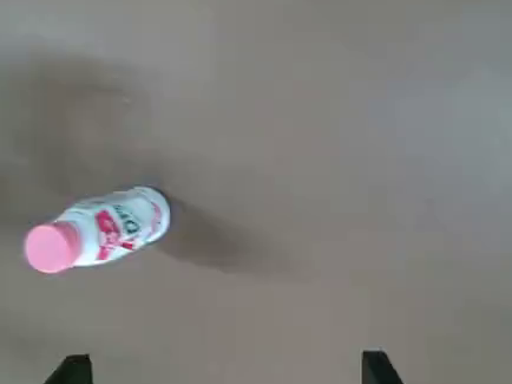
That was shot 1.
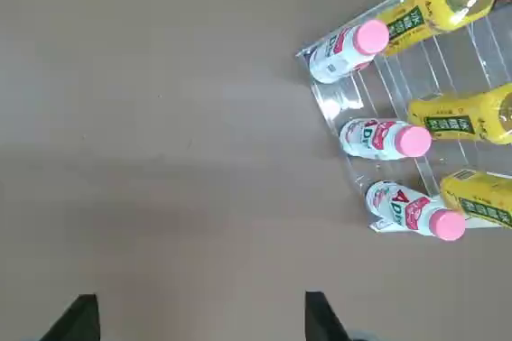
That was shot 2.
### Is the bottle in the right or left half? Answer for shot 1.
Left.

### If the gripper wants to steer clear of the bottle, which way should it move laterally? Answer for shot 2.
Left.

